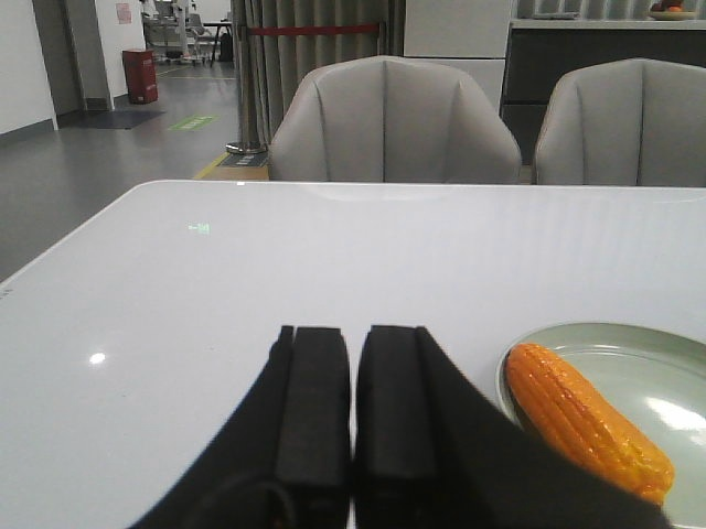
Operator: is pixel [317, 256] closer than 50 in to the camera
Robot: Yep.
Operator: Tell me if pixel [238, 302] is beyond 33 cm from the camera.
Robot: Yep.
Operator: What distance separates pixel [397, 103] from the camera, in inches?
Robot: Close to 45.0 in.
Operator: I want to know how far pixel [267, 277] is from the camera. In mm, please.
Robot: Estimated at 583 mm.
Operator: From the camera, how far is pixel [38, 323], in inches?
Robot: That's 19.5 in.
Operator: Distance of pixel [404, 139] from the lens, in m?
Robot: Around 1.146 m.
